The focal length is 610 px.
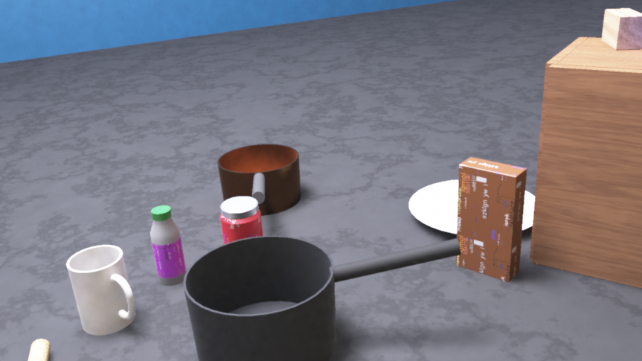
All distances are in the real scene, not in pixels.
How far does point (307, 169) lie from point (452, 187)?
1.175 feet

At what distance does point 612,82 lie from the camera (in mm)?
838

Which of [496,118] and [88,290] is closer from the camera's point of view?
[88,290]

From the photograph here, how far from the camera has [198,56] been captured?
284.8 cm

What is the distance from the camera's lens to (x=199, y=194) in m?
1.350

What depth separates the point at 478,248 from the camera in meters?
0.972

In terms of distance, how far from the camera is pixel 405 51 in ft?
8.697

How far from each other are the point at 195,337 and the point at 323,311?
0.174 meters

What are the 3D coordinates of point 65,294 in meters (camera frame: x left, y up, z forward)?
(0.421, -0.188, 1.003)

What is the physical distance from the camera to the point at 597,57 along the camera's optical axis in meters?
0.906

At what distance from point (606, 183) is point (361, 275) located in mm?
391

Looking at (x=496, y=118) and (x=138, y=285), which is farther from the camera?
(x=496, y=118)

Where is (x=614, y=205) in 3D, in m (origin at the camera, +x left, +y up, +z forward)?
(-0.431, -0.037, 0.895)

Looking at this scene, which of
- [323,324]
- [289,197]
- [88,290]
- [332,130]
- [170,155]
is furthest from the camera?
[332,130]

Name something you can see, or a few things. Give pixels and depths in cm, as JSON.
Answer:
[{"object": "mug", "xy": [102, 289], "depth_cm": 86.8}, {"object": "box", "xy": [490, 217], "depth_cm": 93.8}, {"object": "pot", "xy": [275, 181], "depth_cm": 121.1}]

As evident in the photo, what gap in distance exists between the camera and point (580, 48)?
975 mm

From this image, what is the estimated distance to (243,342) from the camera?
2.419 feet

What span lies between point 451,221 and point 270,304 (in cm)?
40.7
